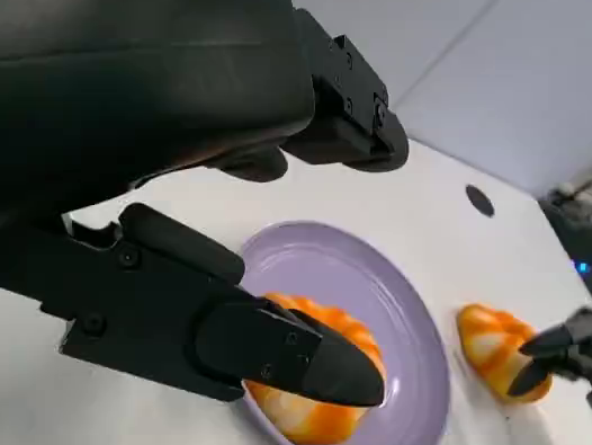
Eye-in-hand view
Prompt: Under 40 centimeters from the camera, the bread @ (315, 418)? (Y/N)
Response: Y

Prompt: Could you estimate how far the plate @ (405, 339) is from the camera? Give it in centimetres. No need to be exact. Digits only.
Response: 37

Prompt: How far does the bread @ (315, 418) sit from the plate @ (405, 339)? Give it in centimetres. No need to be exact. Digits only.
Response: 14

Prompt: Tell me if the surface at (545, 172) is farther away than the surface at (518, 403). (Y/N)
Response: Y

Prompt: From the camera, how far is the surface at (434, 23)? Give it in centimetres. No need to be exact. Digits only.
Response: 49

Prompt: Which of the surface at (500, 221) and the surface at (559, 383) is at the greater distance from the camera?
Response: surface at (500, 221)

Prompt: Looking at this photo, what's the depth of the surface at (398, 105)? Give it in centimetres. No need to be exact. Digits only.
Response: 58

